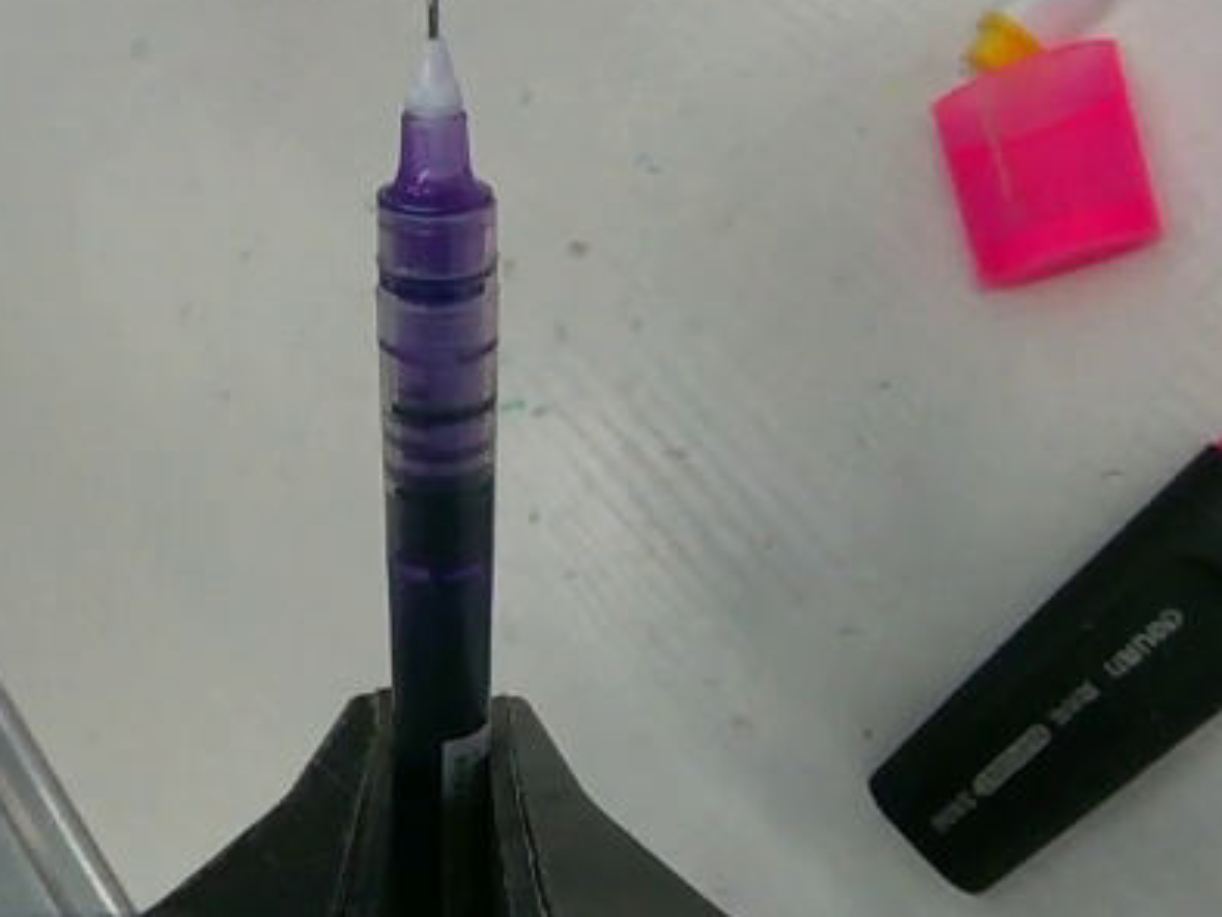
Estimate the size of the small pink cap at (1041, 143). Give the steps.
True span ≈ 3.2 cm
Opposite edges: (1020, 61), (1073, 268)
Apparent span = sqrt((1073 - 1020)^2 + (268 - 61)^2) = 214 px
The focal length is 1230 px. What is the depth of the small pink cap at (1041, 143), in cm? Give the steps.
Depth = focal length * true span / apparent span = 1230 * 3.2 / 214 = 18.4 cm
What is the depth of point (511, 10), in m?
0.244
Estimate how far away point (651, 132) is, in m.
0.227
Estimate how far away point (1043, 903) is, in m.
0.191
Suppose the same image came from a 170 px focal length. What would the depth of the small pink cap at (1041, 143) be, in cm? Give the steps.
Depth = focal length * true span / apparent span = 170 * 3.2 / 214 = 2.5 cm
